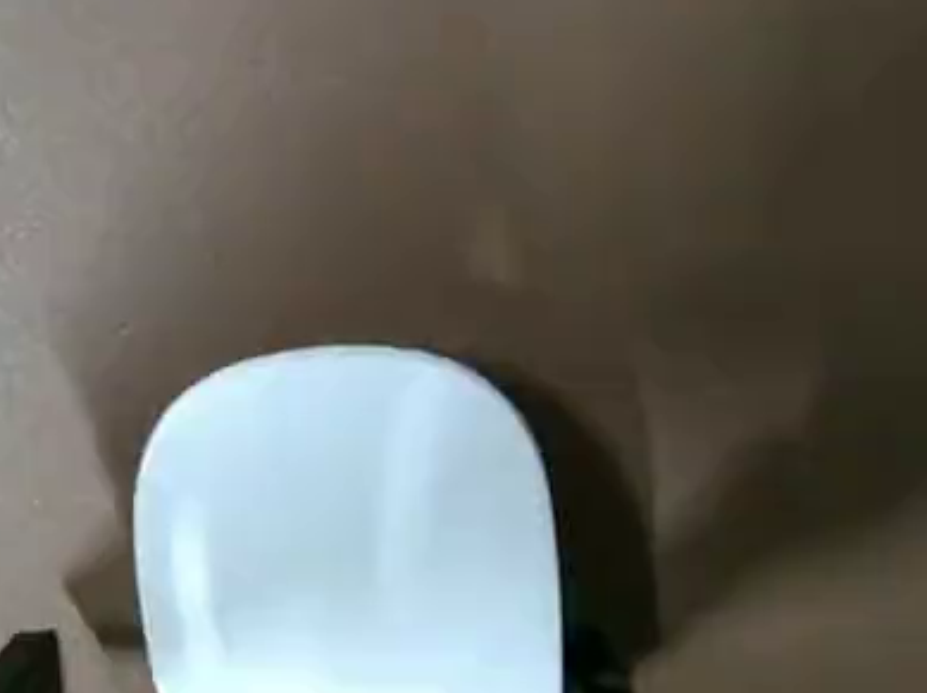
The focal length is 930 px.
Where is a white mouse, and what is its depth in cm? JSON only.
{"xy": [349, 556], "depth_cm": 12.3}
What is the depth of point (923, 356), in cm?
12.8
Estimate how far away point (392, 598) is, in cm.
12.4
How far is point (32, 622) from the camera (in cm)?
15.5
